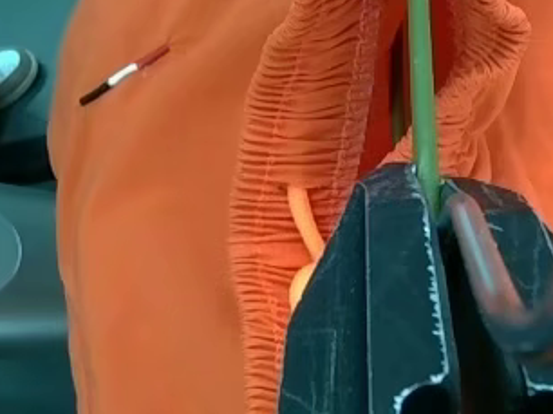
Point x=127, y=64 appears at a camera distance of 25 centimetres.
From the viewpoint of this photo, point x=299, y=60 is 12 centimetres away.
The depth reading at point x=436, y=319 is 7 centimetres.
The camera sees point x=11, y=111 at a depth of 115 centimetres.
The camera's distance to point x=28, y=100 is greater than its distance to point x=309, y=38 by 104 centimetres.
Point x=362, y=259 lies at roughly 7 centimetres from the camera.
